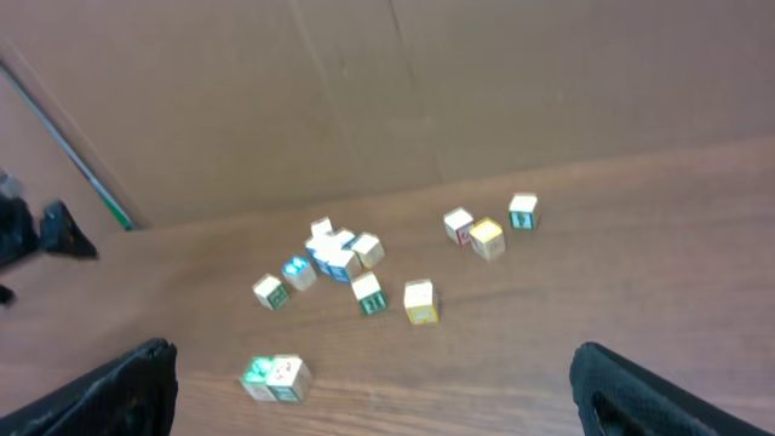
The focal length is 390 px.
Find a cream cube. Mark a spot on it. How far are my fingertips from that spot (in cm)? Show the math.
Where the fingertips would meet: pixel (383, 360), depth ≈ 9.5 cm
Cream cube: pixel (367, 247), depth ≈ 52.7 cm
Ahead = object depth − fingertip depth = 52.7 − 9.5 = 43.2 cm
Right of the fingertips ≈ -2.2 cm
Down from the fingertips ≈ 0.7 cm
Total distance = √(ahead² + right² + down²) = √(43.2² + (-2.2)² + 0.7²) = 43.3 cm
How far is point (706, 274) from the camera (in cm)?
36.6
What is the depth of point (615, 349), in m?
0.34
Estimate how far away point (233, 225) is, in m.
0.80
